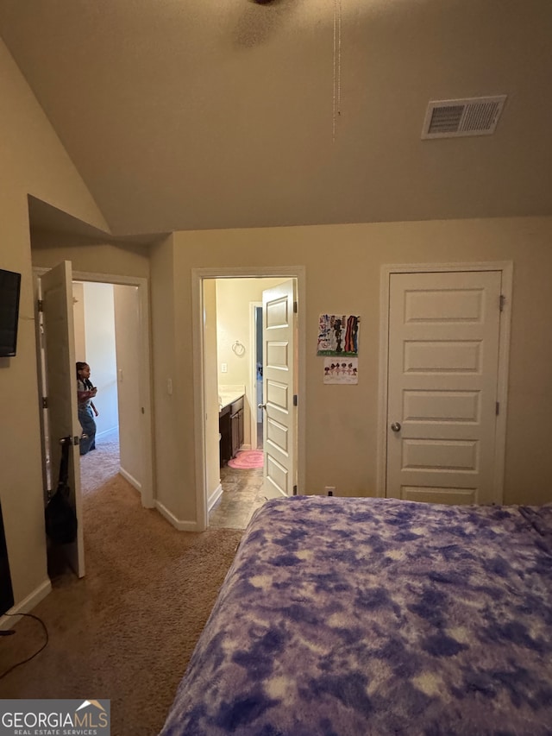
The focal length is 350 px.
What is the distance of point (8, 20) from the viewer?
173cm

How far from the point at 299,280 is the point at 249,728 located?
2.42 meters

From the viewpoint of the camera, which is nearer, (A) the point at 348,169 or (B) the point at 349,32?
(B) the point at 349,32

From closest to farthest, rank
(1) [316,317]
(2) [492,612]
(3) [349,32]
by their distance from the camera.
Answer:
1. (2) [492,612]
2. (3) [349,32]
3. (1) [316,317]

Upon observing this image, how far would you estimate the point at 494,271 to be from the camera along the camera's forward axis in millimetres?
2531

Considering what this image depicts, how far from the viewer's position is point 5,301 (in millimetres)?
1876

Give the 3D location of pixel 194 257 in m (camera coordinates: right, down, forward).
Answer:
(-0.64, -0.86, 2.77)

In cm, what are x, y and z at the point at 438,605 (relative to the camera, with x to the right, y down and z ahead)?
(53, 78, 116)

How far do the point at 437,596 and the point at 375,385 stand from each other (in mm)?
1651

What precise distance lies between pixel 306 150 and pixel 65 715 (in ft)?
9.88

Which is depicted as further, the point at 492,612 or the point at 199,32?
the point at 199,32

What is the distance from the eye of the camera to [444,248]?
256cm

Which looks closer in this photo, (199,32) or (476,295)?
(199,32)

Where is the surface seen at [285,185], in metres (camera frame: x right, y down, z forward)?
(0.07, -1.24, 2.40)

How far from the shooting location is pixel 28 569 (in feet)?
6.87

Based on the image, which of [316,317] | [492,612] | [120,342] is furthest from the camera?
[120,342]

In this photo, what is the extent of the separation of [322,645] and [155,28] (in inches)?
104

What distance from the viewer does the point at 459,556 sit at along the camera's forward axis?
1.41 metres

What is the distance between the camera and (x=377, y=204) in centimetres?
249

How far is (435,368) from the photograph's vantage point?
8.68 feet

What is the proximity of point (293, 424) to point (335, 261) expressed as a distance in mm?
1309

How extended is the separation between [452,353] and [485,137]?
136cm

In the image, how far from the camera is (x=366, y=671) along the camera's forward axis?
0.93 metres
